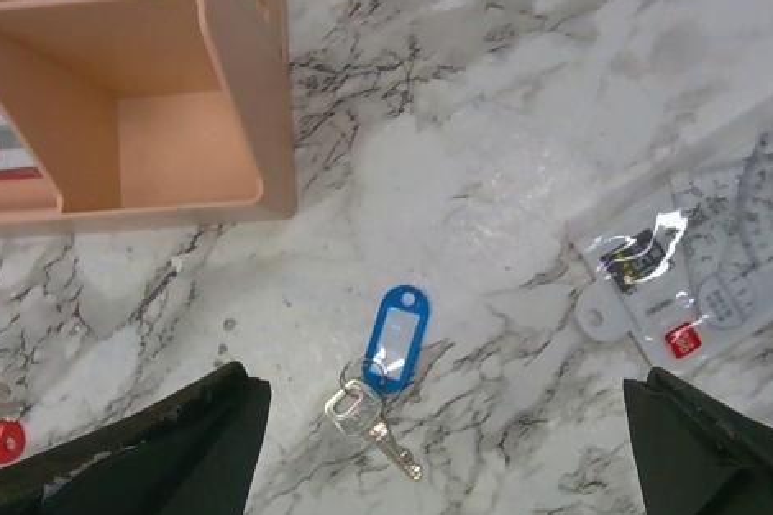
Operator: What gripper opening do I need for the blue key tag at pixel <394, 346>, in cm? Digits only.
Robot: 2.2
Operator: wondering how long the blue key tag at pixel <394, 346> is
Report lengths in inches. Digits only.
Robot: 1.9
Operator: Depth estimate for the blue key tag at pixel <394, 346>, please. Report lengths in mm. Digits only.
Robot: 288
